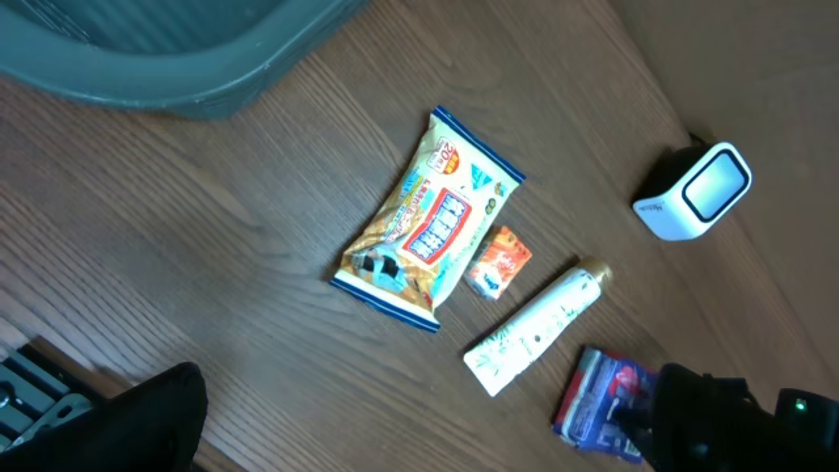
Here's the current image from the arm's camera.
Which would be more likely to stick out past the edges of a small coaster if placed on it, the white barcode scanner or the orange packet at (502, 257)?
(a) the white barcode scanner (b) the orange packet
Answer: a
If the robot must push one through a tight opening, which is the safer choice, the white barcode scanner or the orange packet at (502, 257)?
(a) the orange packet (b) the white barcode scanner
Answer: a
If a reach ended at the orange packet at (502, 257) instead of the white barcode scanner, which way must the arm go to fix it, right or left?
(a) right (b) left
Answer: a
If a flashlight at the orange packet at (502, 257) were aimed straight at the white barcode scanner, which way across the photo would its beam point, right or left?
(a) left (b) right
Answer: b
